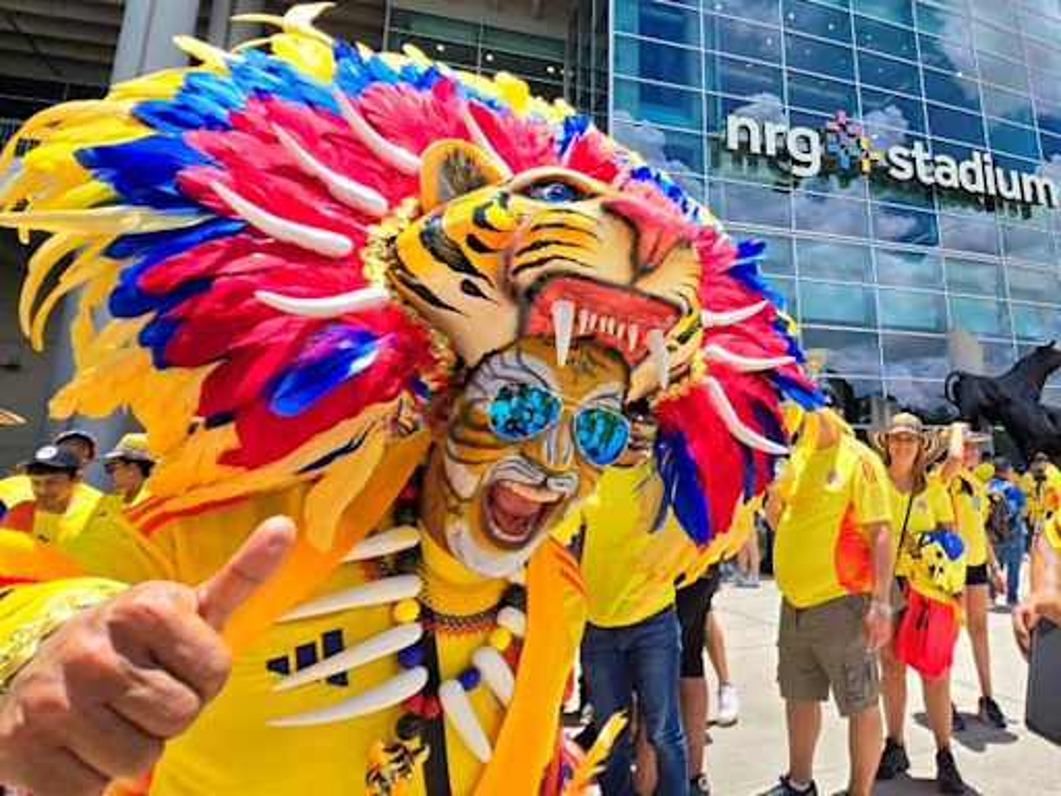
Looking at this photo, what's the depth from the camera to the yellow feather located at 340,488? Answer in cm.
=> 97.0cm.
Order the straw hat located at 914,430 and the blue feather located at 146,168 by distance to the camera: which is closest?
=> The blue feather.
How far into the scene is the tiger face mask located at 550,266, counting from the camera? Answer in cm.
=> 94.3cm.
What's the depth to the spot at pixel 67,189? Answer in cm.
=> 96.7cm.
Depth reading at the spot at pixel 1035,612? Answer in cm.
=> 175.4cm.
